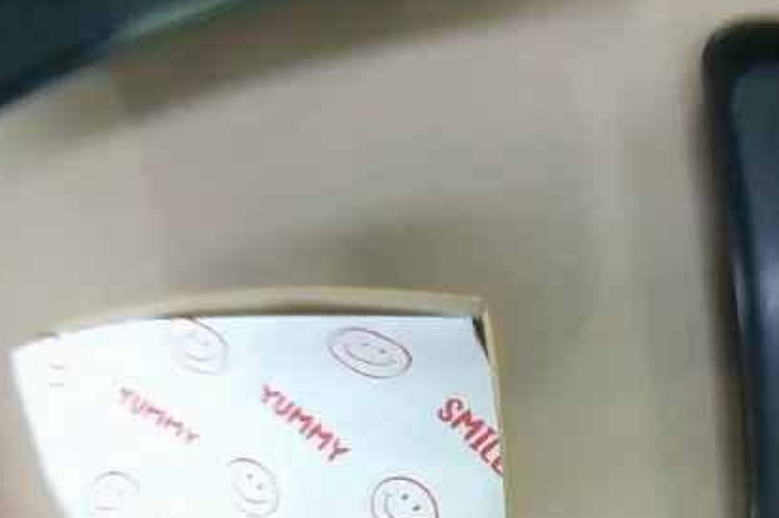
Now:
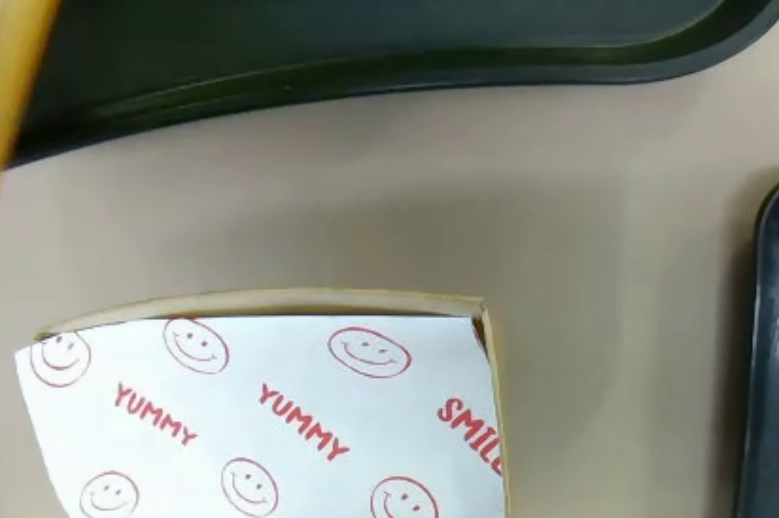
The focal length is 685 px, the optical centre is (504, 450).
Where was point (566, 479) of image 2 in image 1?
[566, 358]
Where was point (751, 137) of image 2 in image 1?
[685, 8]
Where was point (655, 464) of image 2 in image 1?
[652, 330]
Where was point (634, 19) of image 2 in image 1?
out of view
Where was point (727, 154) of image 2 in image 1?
[665, 26]
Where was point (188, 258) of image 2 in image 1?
[177, 205]
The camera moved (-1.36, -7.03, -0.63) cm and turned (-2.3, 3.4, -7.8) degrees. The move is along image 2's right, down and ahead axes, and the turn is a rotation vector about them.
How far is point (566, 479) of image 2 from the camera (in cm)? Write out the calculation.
Match in image 1: (566, 358)
Lens distortion: small
Corrected for the turn = (566, 358) rotated by (2.3, -3.4, 7.8) degrees = (539, 337)
Parallax in y = 337 − 479 = -142 px
Pixels from centre = 337 − 450 = -113 px
Depth = (focal length × move down − pixels from centre × move ahead) / parallax = (685 × (-7.03) − (-113) × (-0.63)) / (-142) = (-4815.55 − 71.19) / (-142) = -4886.74 / (-142) = 34.4 cm
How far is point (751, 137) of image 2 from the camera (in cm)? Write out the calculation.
Match in image 1: (685, 8)
Lens distortion: too large to triangulate
Depth by eye ≈ 28.7 cm
